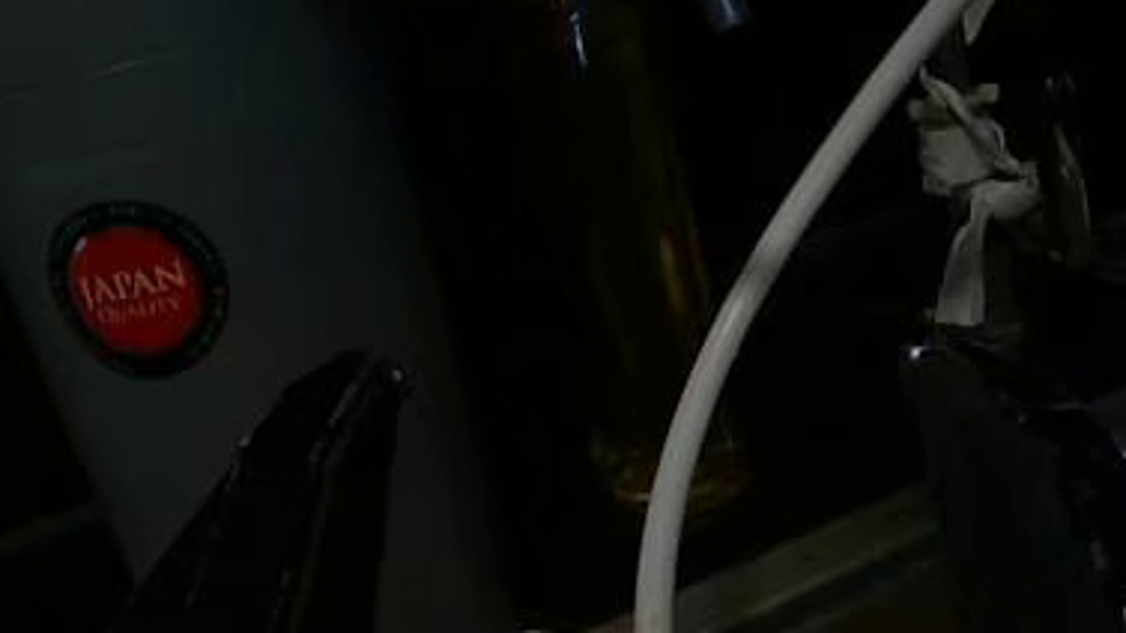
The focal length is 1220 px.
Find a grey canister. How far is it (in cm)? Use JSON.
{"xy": [162, 114], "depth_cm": 28.9}
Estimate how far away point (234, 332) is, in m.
0.31
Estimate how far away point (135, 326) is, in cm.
30.0
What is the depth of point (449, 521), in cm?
35.7
